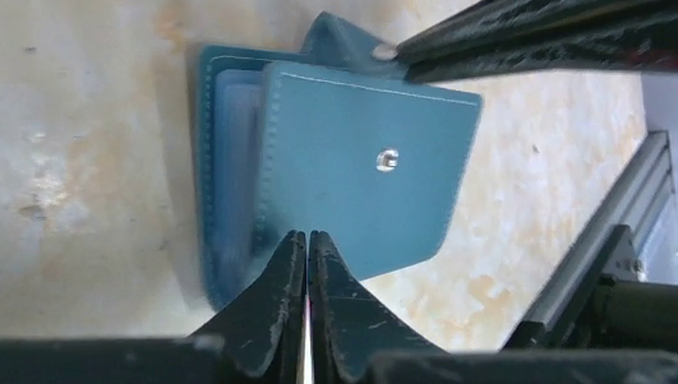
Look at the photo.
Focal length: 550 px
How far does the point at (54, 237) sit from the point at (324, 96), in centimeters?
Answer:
around 7.8 centimeters
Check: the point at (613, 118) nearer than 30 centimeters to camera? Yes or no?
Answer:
no
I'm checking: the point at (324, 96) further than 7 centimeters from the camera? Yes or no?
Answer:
yes
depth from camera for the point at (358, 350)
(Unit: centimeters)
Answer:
around 7.5 centimeters
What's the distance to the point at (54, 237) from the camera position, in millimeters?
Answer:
around 129 millimeters
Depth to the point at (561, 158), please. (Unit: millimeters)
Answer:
around 388 millimeters
